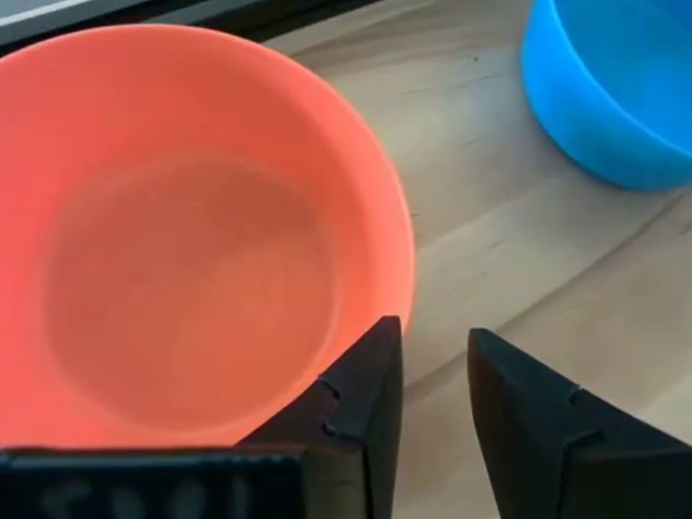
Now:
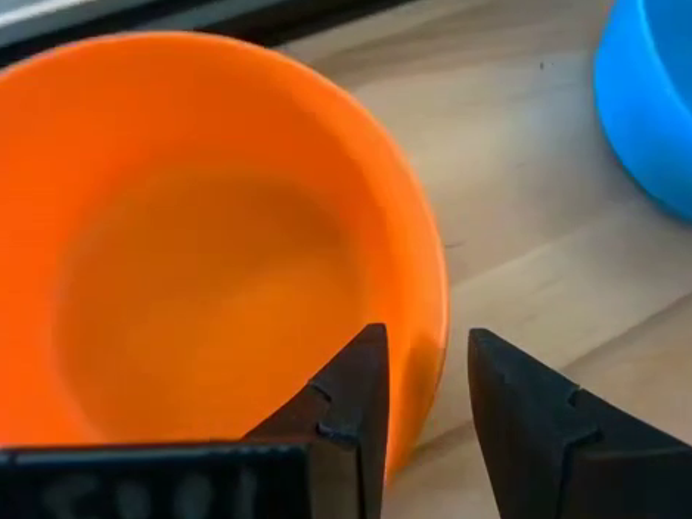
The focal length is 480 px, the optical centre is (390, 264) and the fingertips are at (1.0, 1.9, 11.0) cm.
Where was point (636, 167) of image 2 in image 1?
[564, 140]
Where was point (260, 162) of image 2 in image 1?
[237, 147]
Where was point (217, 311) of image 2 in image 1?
[201, 289]
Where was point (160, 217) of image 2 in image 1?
[145, 202]
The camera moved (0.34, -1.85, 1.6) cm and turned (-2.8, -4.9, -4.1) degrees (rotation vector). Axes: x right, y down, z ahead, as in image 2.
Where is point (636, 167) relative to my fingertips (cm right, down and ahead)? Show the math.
In image 1: (564, 140)
Lens distortion: small
Without the rotation = (564, 140) rotated by (2.8, 4.9, 4.1) degrees = (625, 125)
Disparity in y = 125 − 167 = -42 px
Pixels from centre = 125 − 264 = -139 px
Depth = (focal length × move down − pixels from centre × move ahead) ÷ disparity = (480 × (-1.85) − (-139) × 1.6) ÷ (-42) = (-888 − (-222.4)) ÷ (-42) = -665.6 ÷ (-42) = 15.8 cm
Right of the camera = (x − centre x) × depth ÷ focal length = (636 − 390) × 15.8 ÷ 480 = 8.1 cm
Down from the camera = (y − centre y) × depth ÷ focal length = (167 − 264) × 15.8 ÷ 480 = -3.2 cm
Offset = (right, down, depth) − fingertips = (8.1, -3.2, 15.8) − (1.0, 1.9, 11.0) = (7.1, -5.1, 4.8) cm
If I closed now, would that point be between the fingertips? no
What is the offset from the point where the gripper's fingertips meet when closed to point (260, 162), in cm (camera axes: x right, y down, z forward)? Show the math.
In image 1: (237, 147)
Lens distortion: small
Without the rotation = (237, 147) rotated by (2.8, 4.9, 4.1) degrees = (289, 116)
Disparity in y = 116 − 162 = -46 px
Pixels from centre = 116 − 264 = -148 px
Depth = (focal length × move down − pixels from centre × move ahead) ÷ disparity = (480 × (-1.85) − (-148) × 1.6) ÷ (-46) = (-888 − (-236.8)) ÷ (-46) = -651.2 ÷ (-46) = 14.2 cm
Right of the camera = (x − centre x) × depth ÷ focal length = (260 − 390) × 14.2 ÷ 480 = -3.8 cm
Down from the camera = (y − centre y) × depth ÷ focal length = (162 − 264) × 14.2 ÷ 480 = -3.0 cm
Offset = (right, down, depth) − fingertips = (-3.8, -3.0, 14.2) − (1.0, 1.9, 11.0) = (-4.8, -4.9, 3.2) cm
If I closed now, would that point be between the fingertips? no
